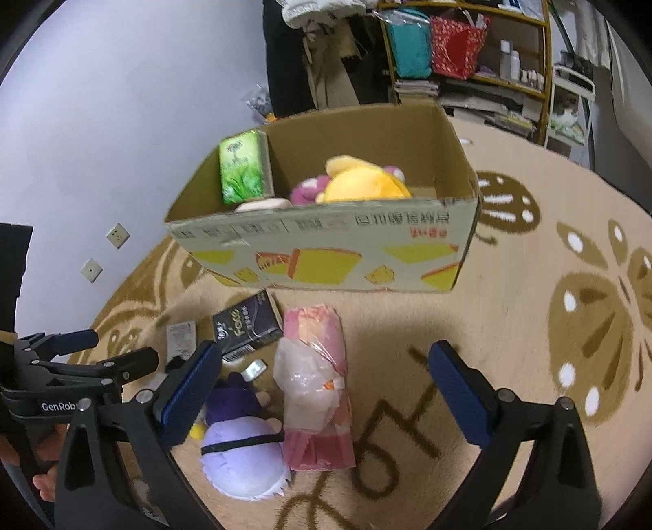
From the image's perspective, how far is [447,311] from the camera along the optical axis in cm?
19.7

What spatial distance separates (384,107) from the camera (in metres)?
0.202

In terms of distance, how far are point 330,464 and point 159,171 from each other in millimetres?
1178

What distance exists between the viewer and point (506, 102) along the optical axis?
670 millimetres

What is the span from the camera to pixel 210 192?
9.68 inches

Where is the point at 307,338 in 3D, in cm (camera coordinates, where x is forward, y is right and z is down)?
(19.3, -1.4, 5.3)

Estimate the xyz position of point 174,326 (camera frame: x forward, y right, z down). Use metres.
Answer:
(0.241, -0.170, 0.063)

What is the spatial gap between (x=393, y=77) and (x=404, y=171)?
949 millimetres

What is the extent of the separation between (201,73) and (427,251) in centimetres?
121.6

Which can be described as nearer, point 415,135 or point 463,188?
point 463,188

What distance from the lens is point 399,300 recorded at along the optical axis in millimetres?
215

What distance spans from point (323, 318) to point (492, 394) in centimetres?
15.0

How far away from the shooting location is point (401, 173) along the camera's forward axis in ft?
0.706

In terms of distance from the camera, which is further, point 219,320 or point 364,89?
point 364,89

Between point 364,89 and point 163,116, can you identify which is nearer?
point 163,116

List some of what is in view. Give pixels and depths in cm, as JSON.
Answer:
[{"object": "yellow plush toy", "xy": [363, 184], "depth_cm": 18.9}, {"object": "open cardboard box", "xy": [326, 249], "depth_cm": 17.8}]

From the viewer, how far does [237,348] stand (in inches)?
8.10

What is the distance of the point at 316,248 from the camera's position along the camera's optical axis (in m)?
0.180
